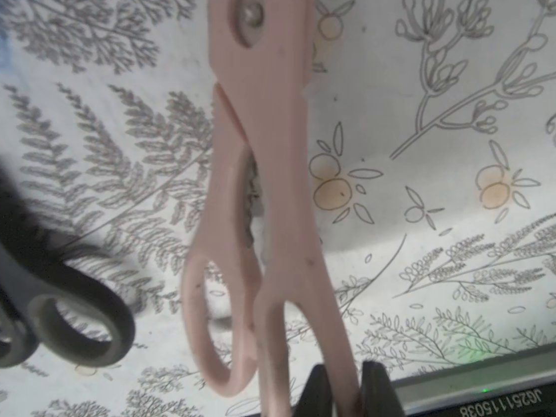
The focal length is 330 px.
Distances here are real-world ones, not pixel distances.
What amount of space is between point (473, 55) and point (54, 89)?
0.376 ft

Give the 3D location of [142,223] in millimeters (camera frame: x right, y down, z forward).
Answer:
(-43, 4, 122)

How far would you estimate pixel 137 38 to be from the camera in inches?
3.64

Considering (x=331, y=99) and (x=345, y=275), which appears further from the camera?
(x=345, y=275)

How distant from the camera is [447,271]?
0.125m

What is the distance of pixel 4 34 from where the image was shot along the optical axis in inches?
3.75

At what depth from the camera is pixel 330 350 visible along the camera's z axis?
81mm

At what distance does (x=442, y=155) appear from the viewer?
10.1 centimetres

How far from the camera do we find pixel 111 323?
125 mm

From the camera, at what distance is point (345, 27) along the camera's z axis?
85 mm

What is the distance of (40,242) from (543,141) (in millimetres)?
170

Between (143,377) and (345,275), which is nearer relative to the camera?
(345,275)

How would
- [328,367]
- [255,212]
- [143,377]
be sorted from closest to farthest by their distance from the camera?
[328,367] < [255,212] < [143,377]

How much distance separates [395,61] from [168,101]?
64 millimetres

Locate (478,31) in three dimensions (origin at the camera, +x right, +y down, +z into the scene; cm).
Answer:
(5.5, -4.6, 8.1)

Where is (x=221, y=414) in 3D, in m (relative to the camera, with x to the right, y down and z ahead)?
(-0.025, 0.094, 0.178)

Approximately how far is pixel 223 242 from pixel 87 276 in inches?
1.85

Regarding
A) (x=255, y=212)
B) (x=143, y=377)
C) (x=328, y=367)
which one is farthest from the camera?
(x=143, y=377)

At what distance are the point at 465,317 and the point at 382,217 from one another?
6.7cm

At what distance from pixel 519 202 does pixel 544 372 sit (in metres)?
0.106

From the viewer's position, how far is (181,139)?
0.346ft

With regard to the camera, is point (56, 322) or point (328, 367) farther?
point (56, 322)

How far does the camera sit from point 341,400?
0.264 ft
